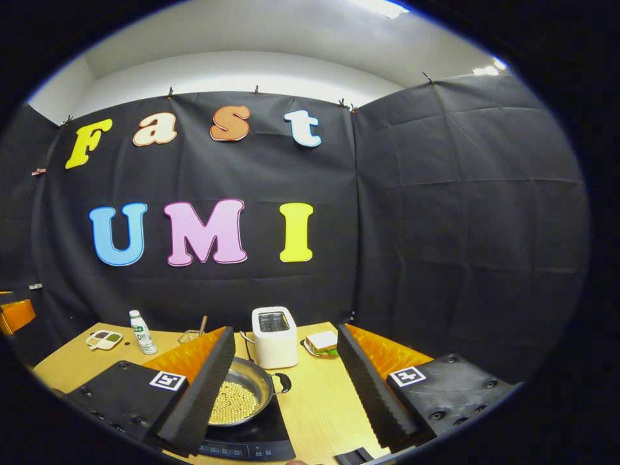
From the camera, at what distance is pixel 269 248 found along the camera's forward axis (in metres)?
0.991

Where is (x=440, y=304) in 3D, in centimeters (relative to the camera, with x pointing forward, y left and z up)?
(76.8, -61.3, -36.2)

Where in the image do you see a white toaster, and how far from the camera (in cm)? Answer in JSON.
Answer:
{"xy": [274, 336], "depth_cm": 49.9}

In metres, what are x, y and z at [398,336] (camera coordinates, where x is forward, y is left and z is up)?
(0.902, -0.492, -0.613)

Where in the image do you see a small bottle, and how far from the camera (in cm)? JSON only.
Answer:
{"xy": [143, 333], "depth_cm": 45.4}

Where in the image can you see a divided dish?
[103, 339]

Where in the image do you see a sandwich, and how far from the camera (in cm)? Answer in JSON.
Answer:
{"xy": [321, 341], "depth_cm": 61.8}

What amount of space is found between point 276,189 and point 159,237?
63.9 centimetres

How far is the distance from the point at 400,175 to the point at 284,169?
0.625m

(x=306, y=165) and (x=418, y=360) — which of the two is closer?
(x=418, y=360)

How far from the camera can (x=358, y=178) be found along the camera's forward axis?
124.7 cm

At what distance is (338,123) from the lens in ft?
4.035

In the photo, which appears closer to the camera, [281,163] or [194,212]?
[194,212]

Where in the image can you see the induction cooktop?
(256, 436)

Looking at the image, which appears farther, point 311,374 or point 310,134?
point 310,134

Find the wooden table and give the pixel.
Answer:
(321, 400)

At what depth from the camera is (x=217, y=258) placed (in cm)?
88.4

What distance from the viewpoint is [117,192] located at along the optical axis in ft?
2.194

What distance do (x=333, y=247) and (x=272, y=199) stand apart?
17.29 inches

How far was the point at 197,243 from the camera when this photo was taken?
33.44 inches

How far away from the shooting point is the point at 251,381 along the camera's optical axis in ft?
1.229

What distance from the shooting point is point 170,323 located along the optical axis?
760mm

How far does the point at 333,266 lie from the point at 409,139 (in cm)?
92.1
